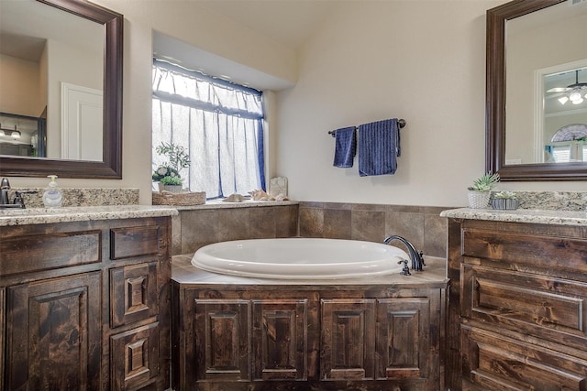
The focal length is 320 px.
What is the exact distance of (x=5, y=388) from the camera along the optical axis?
117 cm

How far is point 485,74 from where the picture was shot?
205cm

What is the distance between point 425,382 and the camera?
1613 millimetres

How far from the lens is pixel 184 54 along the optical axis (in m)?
2.47

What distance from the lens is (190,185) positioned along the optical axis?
2717mm

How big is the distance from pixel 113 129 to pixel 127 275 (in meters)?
0.97

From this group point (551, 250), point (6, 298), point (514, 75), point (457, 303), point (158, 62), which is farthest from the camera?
point (158, 62)

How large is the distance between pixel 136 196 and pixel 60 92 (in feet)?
2.31

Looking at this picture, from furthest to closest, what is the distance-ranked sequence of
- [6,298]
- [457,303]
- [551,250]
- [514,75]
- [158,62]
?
[158,62], [514,75], [457,303], [551,250], [6,298]

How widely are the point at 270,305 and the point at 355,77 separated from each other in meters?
2.06

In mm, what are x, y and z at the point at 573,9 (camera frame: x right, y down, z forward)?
(1574, -1046, 1789)

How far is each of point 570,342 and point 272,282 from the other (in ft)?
4.28

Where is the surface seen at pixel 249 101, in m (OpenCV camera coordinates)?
(-0.44, -0.95, 3.21)

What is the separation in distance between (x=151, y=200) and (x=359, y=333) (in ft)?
5.16

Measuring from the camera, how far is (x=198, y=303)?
159 centimetres

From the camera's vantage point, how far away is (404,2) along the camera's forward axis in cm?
244

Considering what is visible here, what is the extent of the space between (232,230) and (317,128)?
1242 millimetres

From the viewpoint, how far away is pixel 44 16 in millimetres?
1757

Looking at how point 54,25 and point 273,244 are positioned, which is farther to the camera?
point 273,244

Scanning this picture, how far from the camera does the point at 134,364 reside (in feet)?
4.96

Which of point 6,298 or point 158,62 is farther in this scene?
point 158,62

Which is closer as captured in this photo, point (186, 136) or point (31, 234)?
point (31, 234)

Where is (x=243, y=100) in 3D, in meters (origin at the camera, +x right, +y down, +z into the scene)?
(-0.49, -0.94, 3.15)
